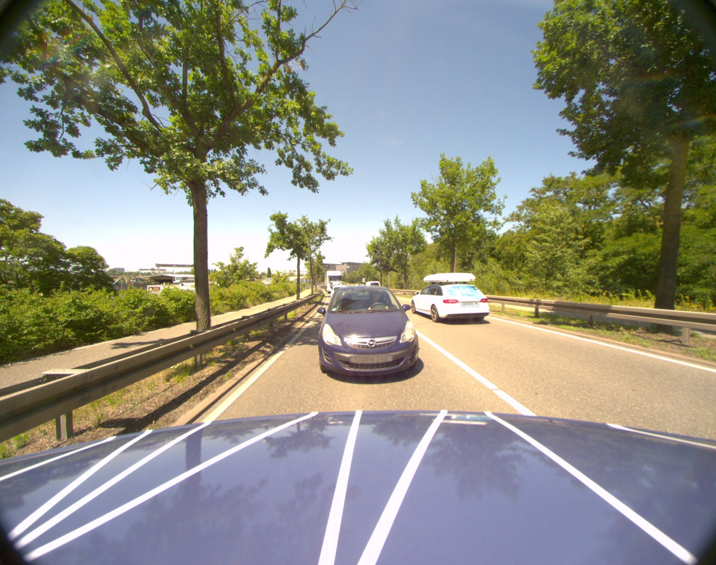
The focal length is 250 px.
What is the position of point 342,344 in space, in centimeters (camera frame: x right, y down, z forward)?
(-25, 89, 377)

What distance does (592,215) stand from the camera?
20151mm

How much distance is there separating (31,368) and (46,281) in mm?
8825

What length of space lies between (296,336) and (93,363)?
454 centimetres

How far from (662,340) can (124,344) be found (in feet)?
43.4

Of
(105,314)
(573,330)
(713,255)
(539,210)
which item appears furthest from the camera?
(539,210)

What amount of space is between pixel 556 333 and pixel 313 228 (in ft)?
83.9

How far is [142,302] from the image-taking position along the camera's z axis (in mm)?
7812

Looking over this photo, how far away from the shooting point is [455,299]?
7.56 metres

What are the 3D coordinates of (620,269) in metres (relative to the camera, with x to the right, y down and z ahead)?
(20.47, -1.22, 19.74)

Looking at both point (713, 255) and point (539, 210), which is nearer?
point (713, 255)

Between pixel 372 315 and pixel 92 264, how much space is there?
13.6m

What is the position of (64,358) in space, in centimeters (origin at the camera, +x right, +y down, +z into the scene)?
(-624, 155, 532)

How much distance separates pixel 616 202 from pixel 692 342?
21.1 meters

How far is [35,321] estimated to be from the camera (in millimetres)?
5107

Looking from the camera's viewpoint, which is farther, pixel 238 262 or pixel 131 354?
pixel 238 262

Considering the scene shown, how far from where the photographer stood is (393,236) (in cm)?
2777

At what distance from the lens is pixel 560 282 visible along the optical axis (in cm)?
1787

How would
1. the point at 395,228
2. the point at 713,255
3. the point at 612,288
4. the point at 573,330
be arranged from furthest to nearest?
the point at 395,228, the point at 612,288, the point at 713,255, the point at 573,330

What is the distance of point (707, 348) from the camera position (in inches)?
212

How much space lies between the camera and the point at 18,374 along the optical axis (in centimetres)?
438

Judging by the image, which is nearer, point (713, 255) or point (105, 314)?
point (105, 314)

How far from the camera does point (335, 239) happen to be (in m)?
30.3
